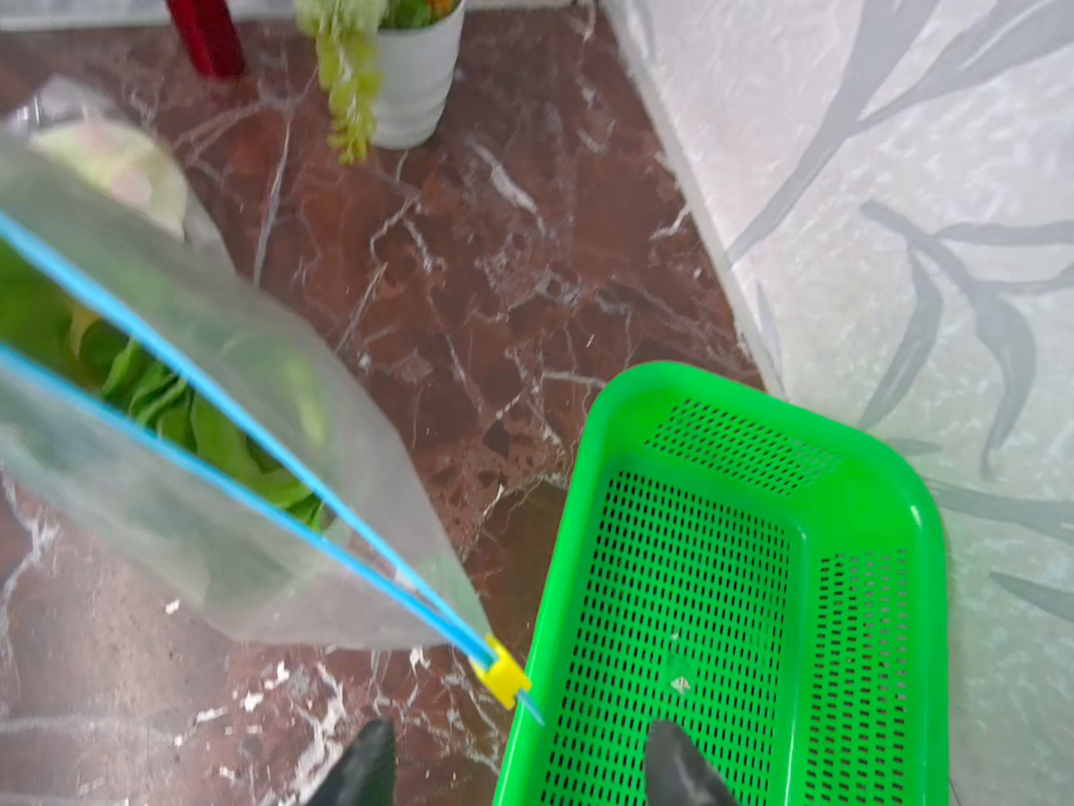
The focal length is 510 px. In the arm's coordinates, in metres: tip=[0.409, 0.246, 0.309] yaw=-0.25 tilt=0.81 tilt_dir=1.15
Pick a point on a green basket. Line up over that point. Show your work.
Green basket: pixel (745, 611)
Going straight down, the gripper lands at: (447, 666)
Error right in the image ≈ 0.240 m
Error up in the image ≈ 0.041 m
Image right, in the arm's axes = (cos(yaw), sin(yaw)) = (cos(-0.25), sin(-0.25)) = (0.969, -0.247)
Image up, in the arm's axes = (-sin(yaw), cos(yaw)) = (0.247, 0.969)
Move = error right * image right + error up * image up = 0.240 * (0.969, -0.247) + 0.041 * (0.247, 0.969) = (0.243, -0.020) m
New position = tip + move = (0.409, 0.246) + (0.243, -0.020) = (0.652, 0.226) m
Length of the move = sqrt(0.243^2 + (-0.020)^2) = 0.244 m
Lined up before moving (within 0.02 m)? 0.244 >= 0.02, so no
